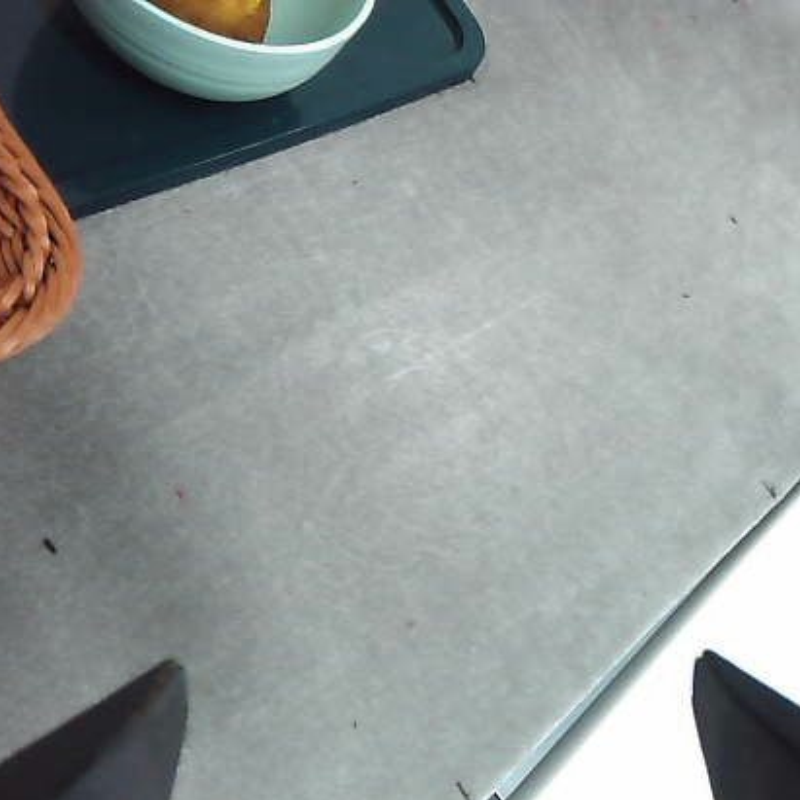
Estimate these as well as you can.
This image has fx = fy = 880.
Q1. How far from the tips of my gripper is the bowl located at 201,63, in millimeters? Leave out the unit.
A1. 266

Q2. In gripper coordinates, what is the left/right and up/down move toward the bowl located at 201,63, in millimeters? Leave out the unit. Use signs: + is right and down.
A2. (-85, -95)

